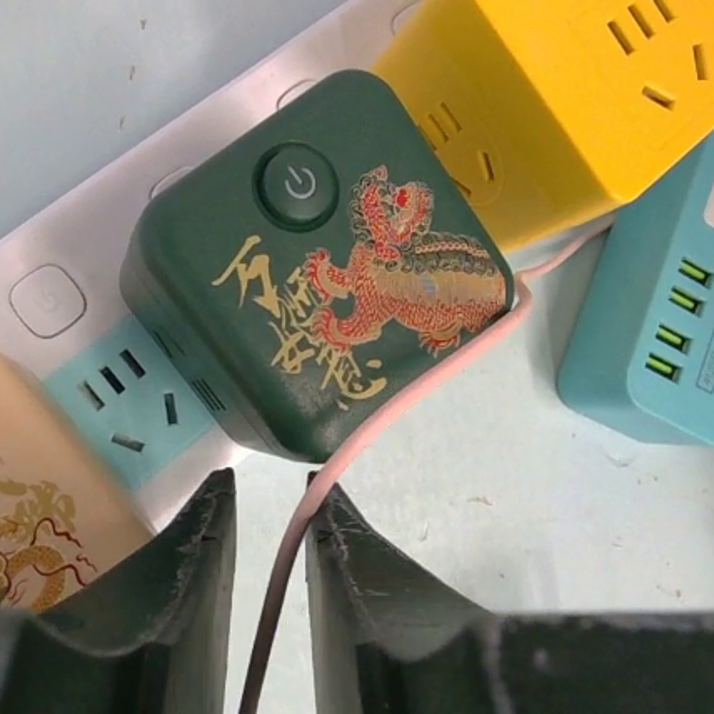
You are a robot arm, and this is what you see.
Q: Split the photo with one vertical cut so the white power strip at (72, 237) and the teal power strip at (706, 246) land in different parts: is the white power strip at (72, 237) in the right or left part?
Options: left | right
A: left
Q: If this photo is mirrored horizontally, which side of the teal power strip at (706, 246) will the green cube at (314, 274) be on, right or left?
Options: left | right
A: right
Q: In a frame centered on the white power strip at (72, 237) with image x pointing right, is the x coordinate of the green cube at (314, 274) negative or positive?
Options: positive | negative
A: positive
